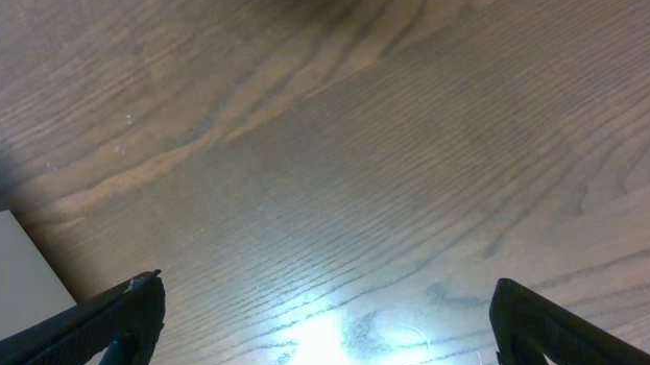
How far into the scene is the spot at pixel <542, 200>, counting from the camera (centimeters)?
26.4 cm
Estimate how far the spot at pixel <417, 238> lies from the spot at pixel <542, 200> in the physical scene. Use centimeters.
10.1 cm
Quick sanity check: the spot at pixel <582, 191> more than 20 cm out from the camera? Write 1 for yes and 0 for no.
1
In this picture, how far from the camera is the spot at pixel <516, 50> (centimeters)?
25.5 cm
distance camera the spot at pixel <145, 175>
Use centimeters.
28.3 cm
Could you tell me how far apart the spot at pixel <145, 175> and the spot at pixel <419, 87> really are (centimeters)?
23.5 cm
